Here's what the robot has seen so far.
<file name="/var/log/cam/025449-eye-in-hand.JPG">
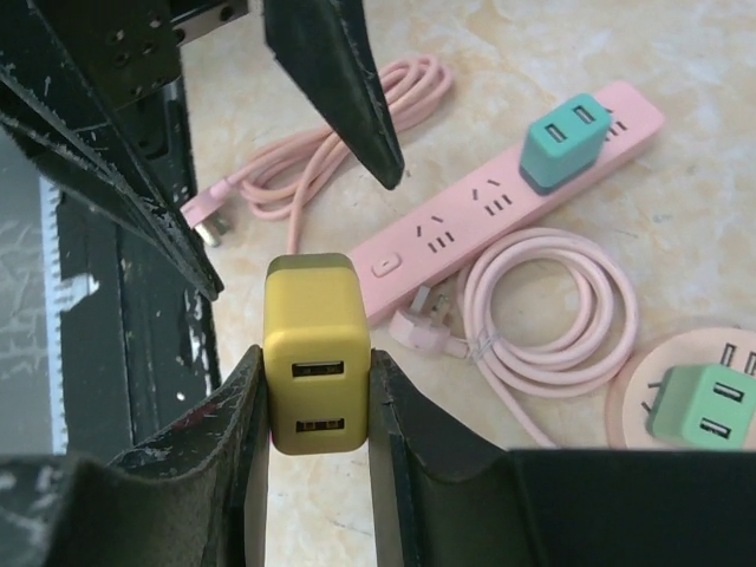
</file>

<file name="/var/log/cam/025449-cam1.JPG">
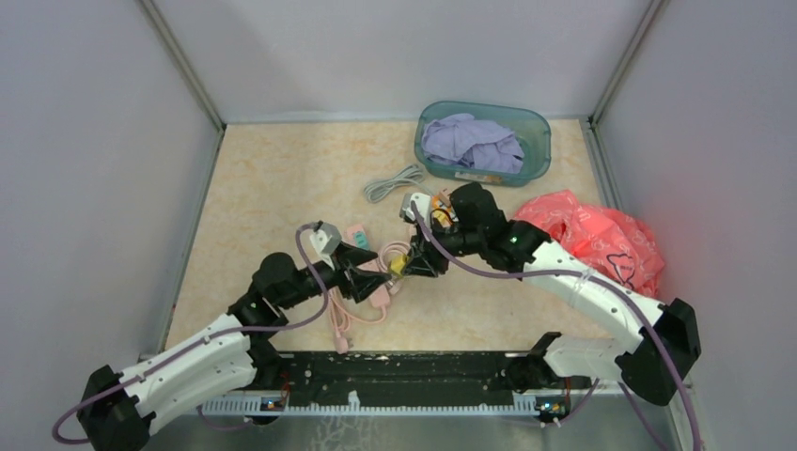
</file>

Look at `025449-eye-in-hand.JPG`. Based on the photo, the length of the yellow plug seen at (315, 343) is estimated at 2.2in.
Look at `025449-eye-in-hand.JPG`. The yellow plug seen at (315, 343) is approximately 1.0in in width.
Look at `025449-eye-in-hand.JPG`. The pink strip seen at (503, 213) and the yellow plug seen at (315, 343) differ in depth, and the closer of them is the yellow plug.
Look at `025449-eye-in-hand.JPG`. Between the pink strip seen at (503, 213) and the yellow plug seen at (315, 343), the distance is 9.0in.
